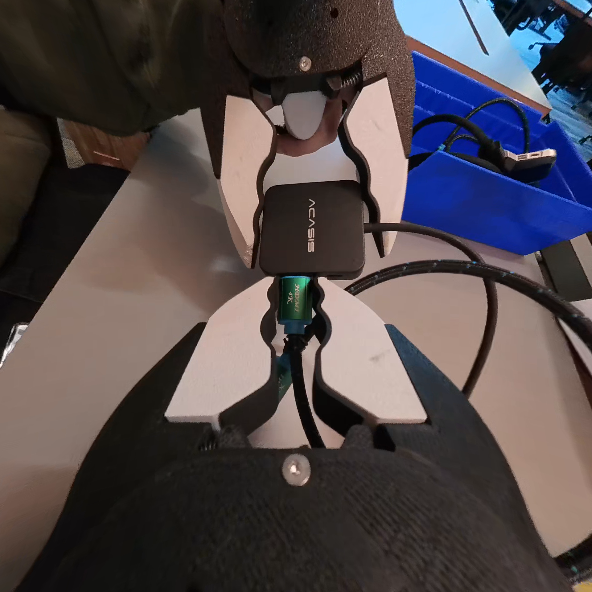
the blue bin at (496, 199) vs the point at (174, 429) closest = point at (174, 429)
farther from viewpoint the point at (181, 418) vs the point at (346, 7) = point at (346, 7)
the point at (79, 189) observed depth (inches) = 10
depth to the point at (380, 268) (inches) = 12
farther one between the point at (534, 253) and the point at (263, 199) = point at (534, 253)
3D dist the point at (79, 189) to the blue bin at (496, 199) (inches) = 18
